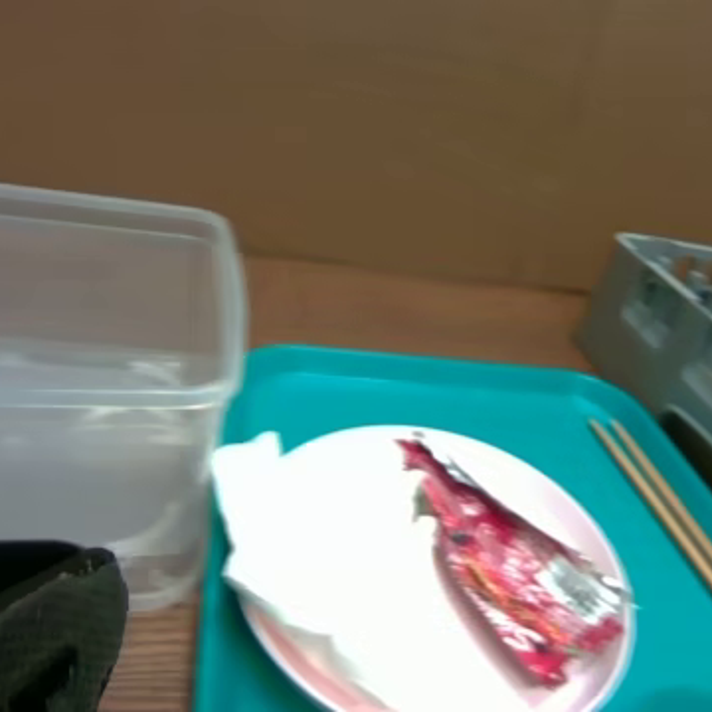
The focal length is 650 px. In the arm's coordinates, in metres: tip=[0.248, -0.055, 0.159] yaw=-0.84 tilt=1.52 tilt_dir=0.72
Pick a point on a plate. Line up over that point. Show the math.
Plate: at (360, 445)
Where the gripper would land: below the image
Gap right in the image ≈ -0.005 m
Gap up in the image ≈ 0.223 m
Image right, in the arm's axes = (cos(yaw), sin(yaw)) = (cos(-0.84), sin(-0.84)) = (0.667, -0.745)
Image up, in the arm's axes = (-sin(yaw), cos(yaw)) = (0.745, 0.667)
Move = gap right * image right + gap up * image up = -0.005 * (0.667, -0.745) + 0.223 * (0.745, 0.667) = (0.163, 0.152) m
Target = tip + move = (0.248, -0.055) + (0.163, 0.152) = (0.411, 0.097) m
Distance to move = sqrt(0.163^2 + 0.152^2) = 0.223 m
Lined up already (within 0.02 m)? 0.223 >= 0.02, so no
